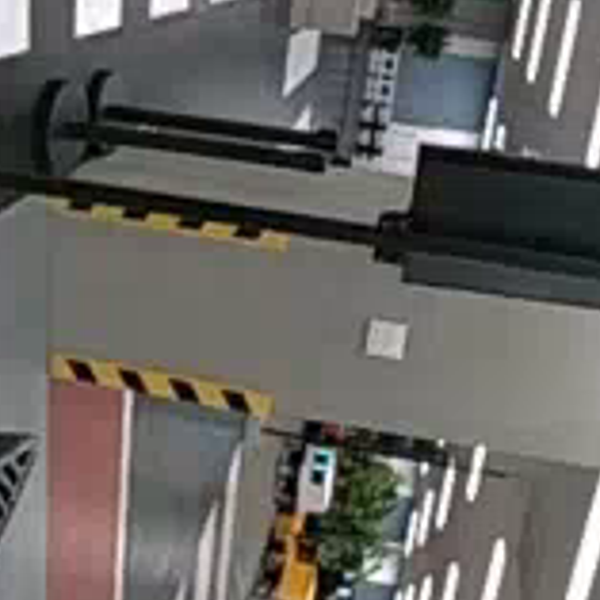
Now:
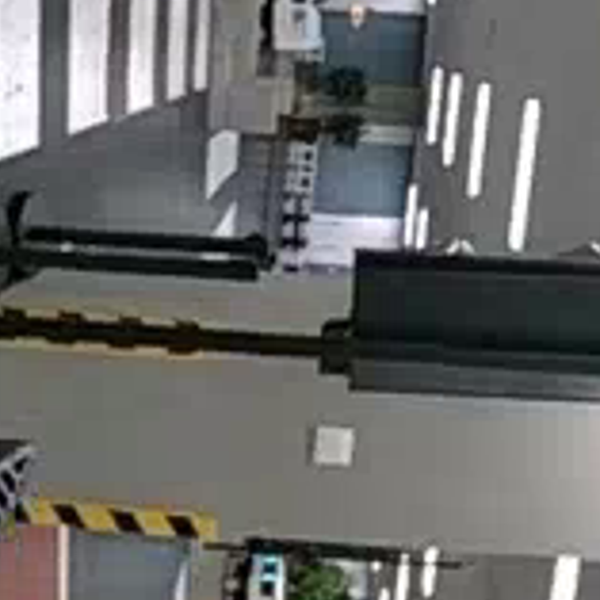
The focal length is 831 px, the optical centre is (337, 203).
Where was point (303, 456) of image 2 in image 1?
[355, 346]
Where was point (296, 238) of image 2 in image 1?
[371, 146]
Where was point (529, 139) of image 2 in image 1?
out of view
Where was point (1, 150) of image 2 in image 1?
[84, 28]
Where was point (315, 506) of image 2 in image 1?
[365, 394]
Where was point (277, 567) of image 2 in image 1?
[328, 459]
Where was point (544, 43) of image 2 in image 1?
out of view
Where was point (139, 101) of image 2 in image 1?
out of view
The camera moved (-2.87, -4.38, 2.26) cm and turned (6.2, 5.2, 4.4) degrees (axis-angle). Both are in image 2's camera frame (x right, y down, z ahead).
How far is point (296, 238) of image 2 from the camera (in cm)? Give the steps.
Same point in image 1: (371, 146)
Lens distortion: small
With the camera's turn undone = (371, 146) rotated by (-6.2, -5.2, -4.4) degrees = (295, 236)
Disparity in y = 236 - 238 = -2 px, too small to triangulate
Depth by eye ≈ 1109.2 cm
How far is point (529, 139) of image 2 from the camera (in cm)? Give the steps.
Same point in image 1: out of view, so can't triangulate
Depth by eye ≈ 654.9 cm
